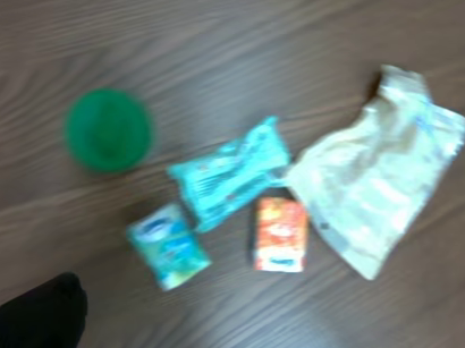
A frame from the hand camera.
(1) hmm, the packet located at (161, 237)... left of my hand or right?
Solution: Hmm, left.
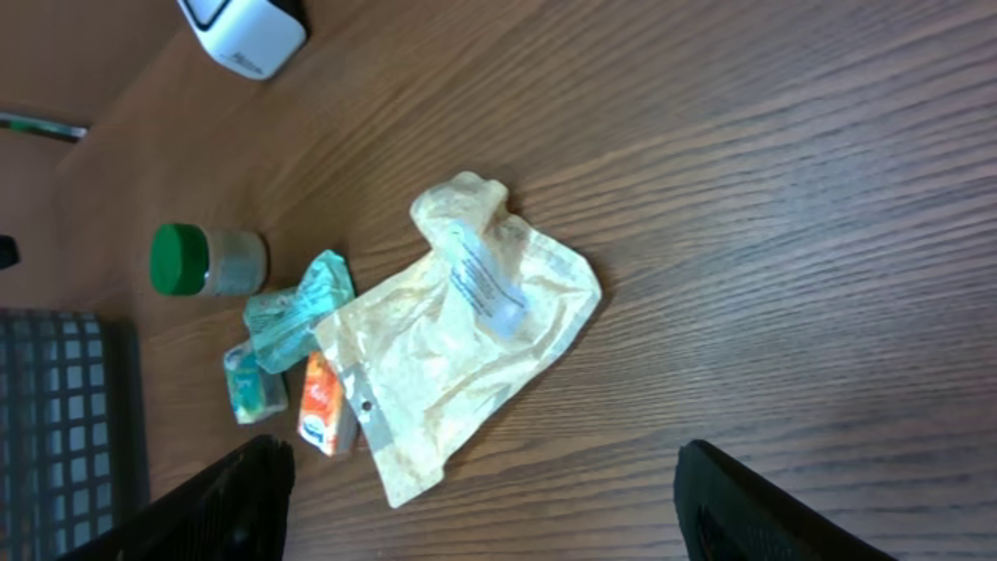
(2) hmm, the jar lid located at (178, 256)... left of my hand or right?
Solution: Hmm, left.
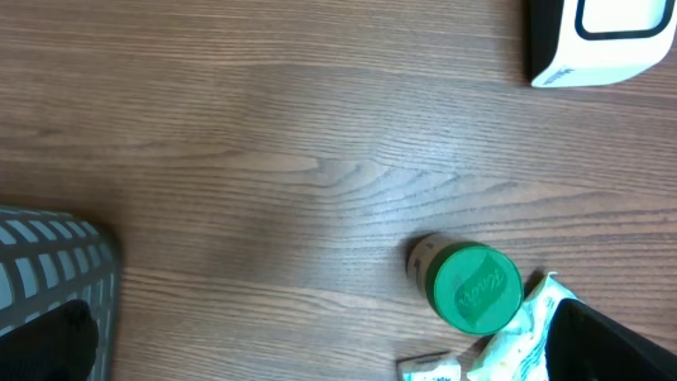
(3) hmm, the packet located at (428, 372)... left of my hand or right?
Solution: Hmm, right.
